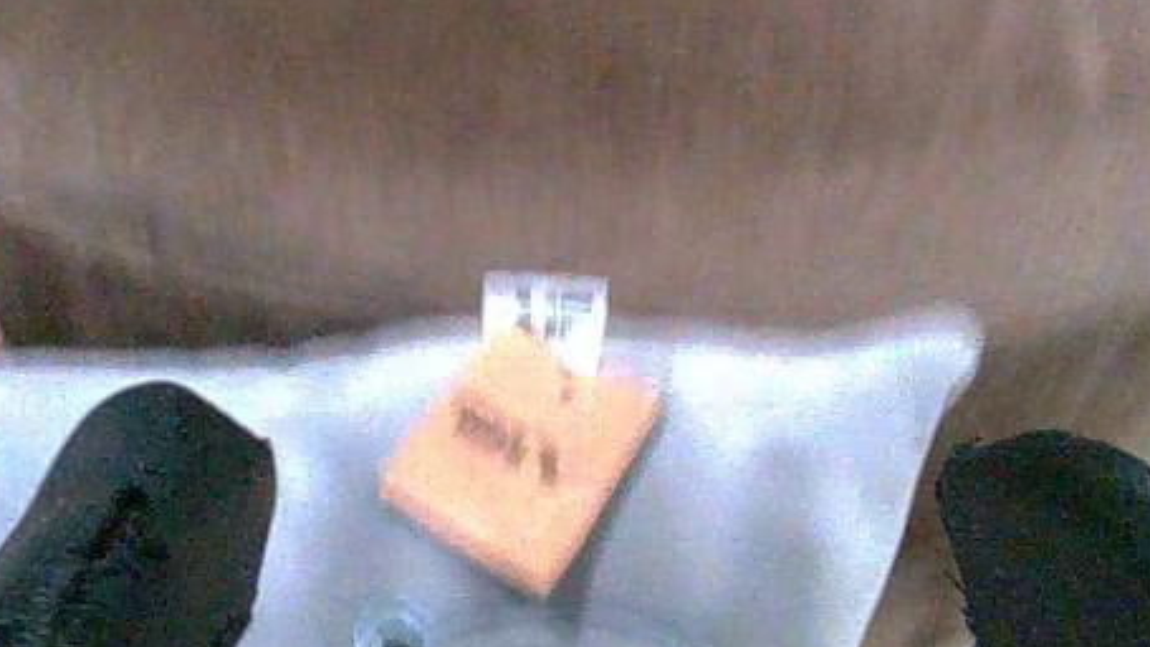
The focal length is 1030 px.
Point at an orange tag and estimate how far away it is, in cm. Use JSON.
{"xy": [511, 466], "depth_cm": 20.8}
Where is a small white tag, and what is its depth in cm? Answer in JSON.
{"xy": [562, 312], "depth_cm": 23.0}
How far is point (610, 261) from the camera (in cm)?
26.0
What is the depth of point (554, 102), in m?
0.274
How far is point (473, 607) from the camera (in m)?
0.205
